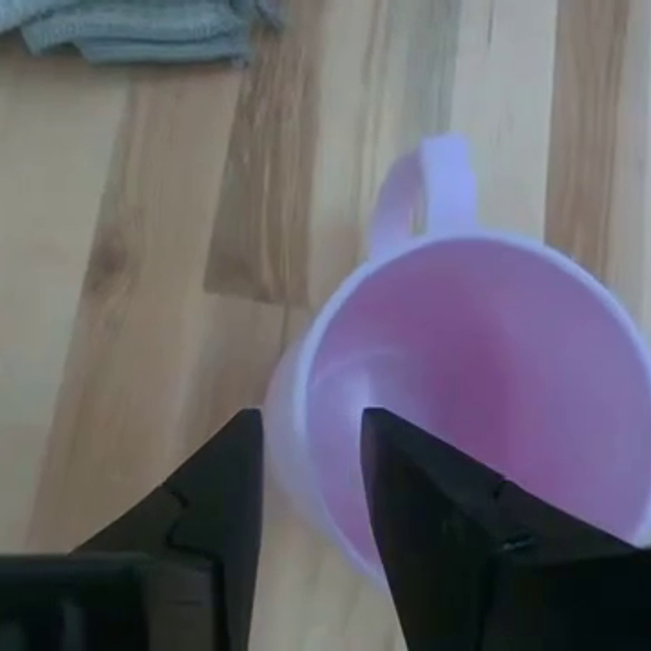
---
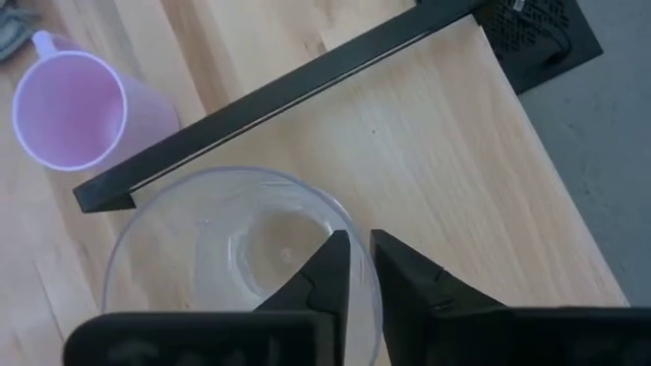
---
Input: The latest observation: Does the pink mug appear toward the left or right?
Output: left
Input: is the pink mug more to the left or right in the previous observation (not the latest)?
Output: right
